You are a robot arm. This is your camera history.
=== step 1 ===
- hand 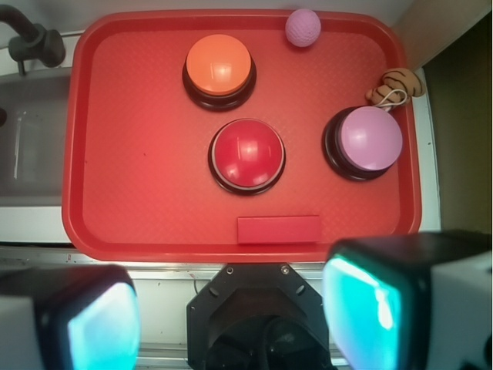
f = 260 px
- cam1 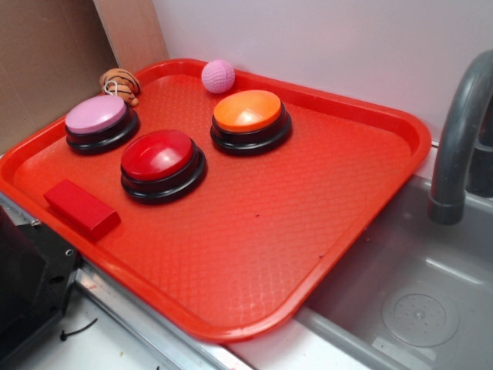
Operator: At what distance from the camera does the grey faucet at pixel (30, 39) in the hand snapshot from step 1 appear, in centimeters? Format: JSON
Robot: {"result_cm": 26.7}
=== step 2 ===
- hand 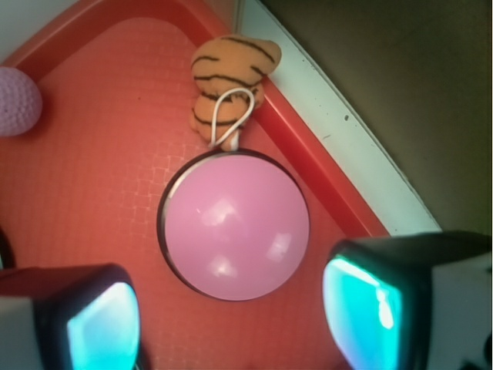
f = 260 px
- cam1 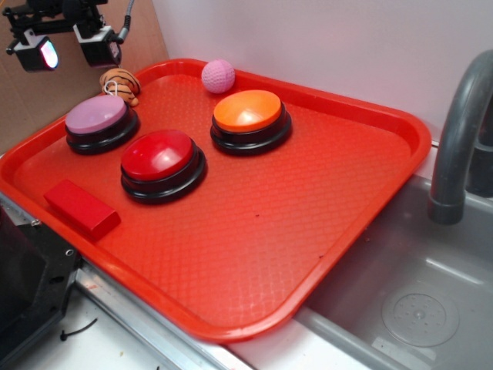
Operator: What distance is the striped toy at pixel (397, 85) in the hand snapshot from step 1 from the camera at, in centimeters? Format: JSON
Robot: {"result_cm": 27.3}
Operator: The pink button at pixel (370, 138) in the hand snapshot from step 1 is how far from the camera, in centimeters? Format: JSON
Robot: {"result_cm": 26.4}
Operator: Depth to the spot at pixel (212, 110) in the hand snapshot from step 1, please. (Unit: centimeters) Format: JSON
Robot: {"result_cm": 29.8}
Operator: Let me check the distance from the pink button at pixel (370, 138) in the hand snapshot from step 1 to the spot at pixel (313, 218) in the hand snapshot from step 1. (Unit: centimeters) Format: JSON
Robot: {"result_cm": 10.4}
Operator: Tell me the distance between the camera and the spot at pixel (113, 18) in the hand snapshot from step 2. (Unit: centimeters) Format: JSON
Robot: {"result_cm": 15.6}
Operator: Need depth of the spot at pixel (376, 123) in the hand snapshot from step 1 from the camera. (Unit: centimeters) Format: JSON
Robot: {"result_cm": 26.6}
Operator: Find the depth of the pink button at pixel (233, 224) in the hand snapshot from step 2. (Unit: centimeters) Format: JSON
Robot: {"result_cm": 12.0}
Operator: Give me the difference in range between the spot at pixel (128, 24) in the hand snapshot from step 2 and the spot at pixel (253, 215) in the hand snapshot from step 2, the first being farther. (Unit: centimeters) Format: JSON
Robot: {"result_cm": 3.9}
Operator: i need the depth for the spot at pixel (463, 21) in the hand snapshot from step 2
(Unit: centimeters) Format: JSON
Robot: {"result_cm": 8.4}
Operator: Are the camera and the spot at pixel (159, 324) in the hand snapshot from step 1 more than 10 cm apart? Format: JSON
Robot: {"result": true}
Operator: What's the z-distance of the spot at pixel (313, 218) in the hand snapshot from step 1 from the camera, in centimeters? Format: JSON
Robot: {"result_cm": 28.4}
